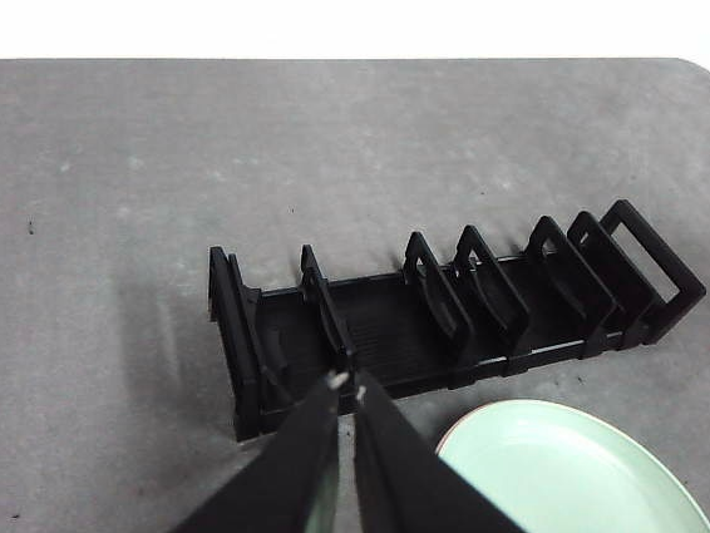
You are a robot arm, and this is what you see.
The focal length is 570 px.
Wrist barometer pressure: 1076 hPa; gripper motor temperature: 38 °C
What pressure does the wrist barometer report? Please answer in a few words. 1076 hPa
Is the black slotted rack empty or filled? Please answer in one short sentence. The black slotted rack is empty.
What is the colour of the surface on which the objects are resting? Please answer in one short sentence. The surface is grey.
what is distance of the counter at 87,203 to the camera 52.8 cm
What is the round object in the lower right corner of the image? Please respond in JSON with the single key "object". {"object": "plate"}
